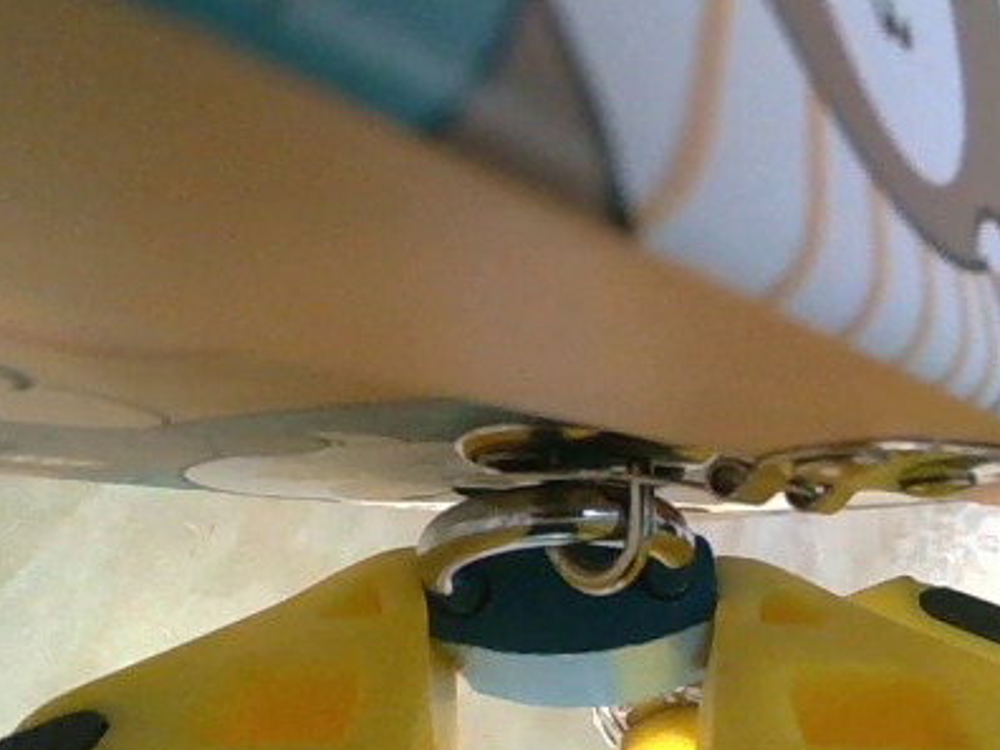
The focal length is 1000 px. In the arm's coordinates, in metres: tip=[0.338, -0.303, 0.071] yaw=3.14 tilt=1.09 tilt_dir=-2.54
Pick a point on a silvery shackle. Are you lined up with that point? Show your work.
Silvery shackle: at (564, 526)
Where the gripper would land, going straight down: (209, 543)
Error right in the picture ≈ -0.013 m, after correcting for the viewing angle (in raw pixels, the point is right of the landing spot)
Error up in the picture ≈ 0.011 m
Picture right, in the arm's axes = (cos(yaw), sin(yaw)) = (cos(3.14), sin(3.14)) = (-1.000, 0.002)
Picture up, in the arm's axes = (-sin(yaw), cos(yaw)) = (-0.002, -1.000)
Move = error right · picture right + error up · picture up = -0.013 · (-1.000, 0.002) + 0.011 · (-0.002, -1.000) = (0.013, -0.011) m
New position = tip + move = (0.338, -0.303) + (0.013, -0.011) = (0.351, -0.314) m
Length of the move = √(0.013² + (-0.011)²) = 0.017 m
Lined up (within 0.02 m)? 0.017 < 0.02, so yes
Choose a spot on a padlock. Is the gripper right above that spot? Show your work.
Padlock: at (569, 619)
Where the gripper would land, going straight down: (209, 543)
Error right in the picture ≈ -0.011 m, after correcting for the viewing angle (in raw pixels, the point is right of the landing spot)
Error up in the picture ≈ 0.003 m
Picture right, in the arm's axes = (cos(yaw), sin(yaw)) = (cos(3.14), sin(3.14)) = (-1.000, 0.002)
Picture up, in the arm's axes = (-sin(yaw), cos(yaw)) = (-0.002, -1.000)
Move = error right · picture right + error up · picture up = -0.011 · (-1.000, 0.002) + 0.003 · (-0.002, -1.000) = (0.011, -0.003) m
New position = tip + move = (0.338, -0.303) + (0.011, -0.003) = (0.349, -0.306) m
Length of the move = √(0.011² + (-0.003)²) = 0.011 m
Lined up (within 0.02 m)? 0.011 < 0.02, so yes
